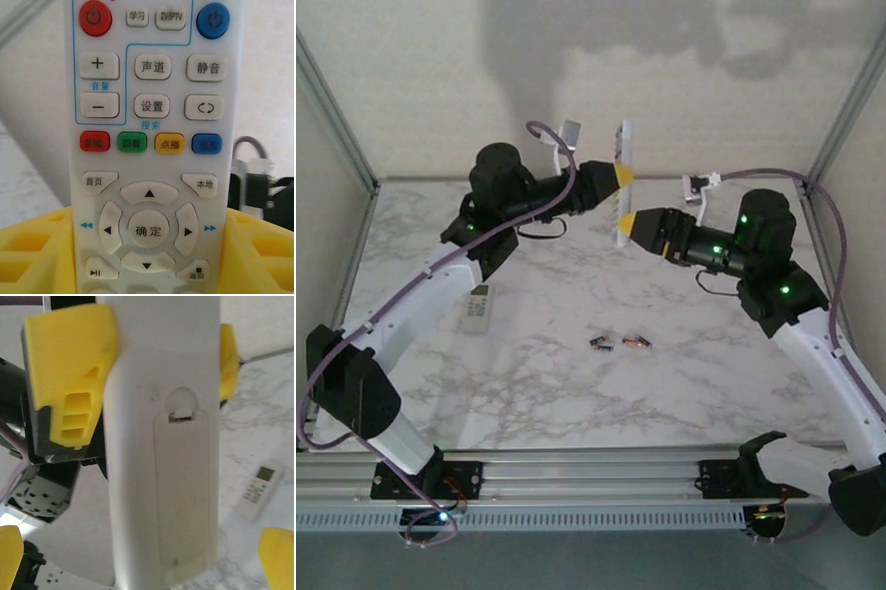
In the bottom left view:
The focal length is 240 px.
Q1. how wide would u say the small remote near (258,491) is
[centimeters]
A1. roughly 5.0 cm

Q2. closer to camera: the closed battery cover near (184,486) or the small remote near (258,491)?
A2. the closed battery cover

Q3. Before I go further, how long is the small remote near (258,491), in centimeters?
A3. Estimated 14.2 cm.

